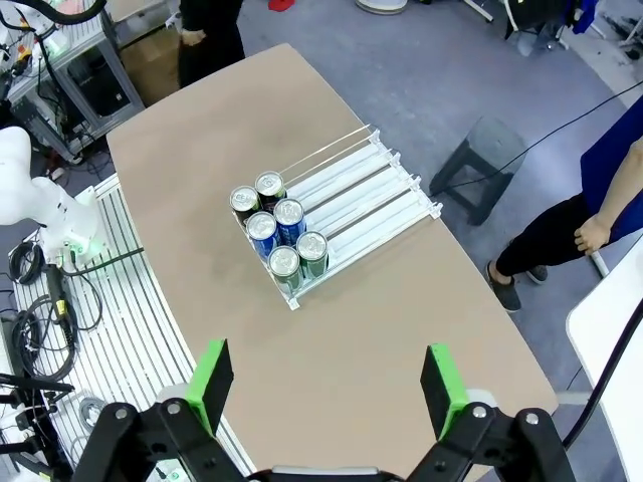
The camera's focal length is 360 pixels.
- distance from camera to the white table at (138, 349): 80.4 cm
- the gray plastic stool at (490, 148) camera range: 137.5 cm
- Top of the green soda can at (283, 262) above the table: 14.1 cm
